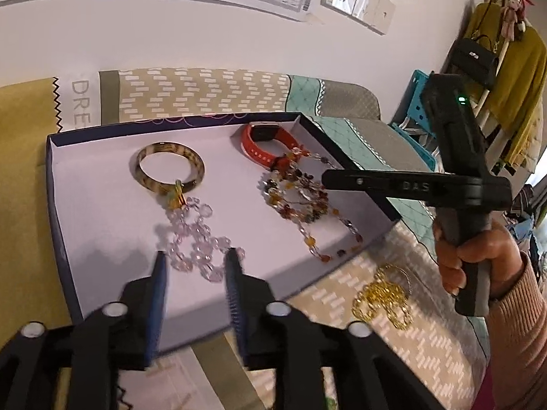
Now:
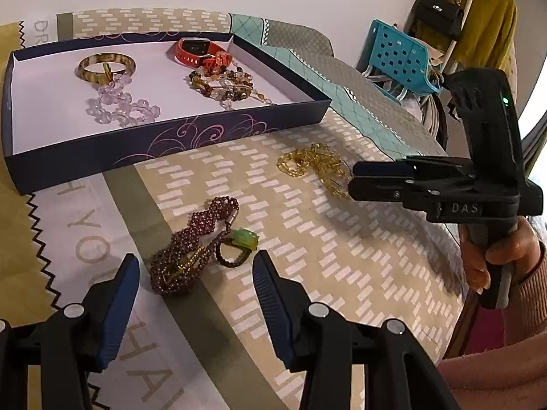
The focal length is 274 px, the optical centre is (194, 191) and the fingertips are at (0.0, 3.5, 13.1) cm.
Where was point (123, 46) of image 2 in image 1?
[185, 132]
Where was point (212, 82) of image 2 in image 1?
[289, 193]
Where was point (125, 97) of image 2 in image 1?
[203, 230]
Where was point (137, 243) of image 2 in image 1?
out of view
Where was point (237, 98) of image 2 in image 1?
[314, 217]
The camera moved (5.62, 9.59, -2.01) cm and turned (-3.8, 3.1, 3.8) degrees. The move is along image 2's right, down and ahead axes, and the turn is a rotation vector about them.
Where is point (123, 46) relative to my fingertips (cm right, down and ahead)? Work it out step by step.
In image 1: (185, 132)
Lens distortion: too large to triangulate
Depth by eye ≈ 28.3 cm
Right of the camera ≈ -8.4 cm
Down from the camera ≈ -17.1 cm
From the fingertips = (right, down, depth) − fingertips = (-8.4, -17.1, 28.3) − (0.0, 3.5, 13.1) = (-8.4, -20.6, 15.2) cm
Would the fingertips close on that exact spot? no
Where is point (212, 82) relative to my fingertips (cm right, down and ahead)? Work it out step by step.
In image 1: (289, 193)
Lens distortion: too large to triangulate
Depth by eye ≈ 27.5 cm
Right of the camera ≈ 2.0 cm
Down from the camera ≈ -11.7 cm
From the fingertips = (right, down, depth) − fingertips = (2.0, -11.7, 27.5) − (0.0, 3.5, 13.1) = (2.0, -15.2, 14.4) cm
Would the fingertips close on that exact spot? no
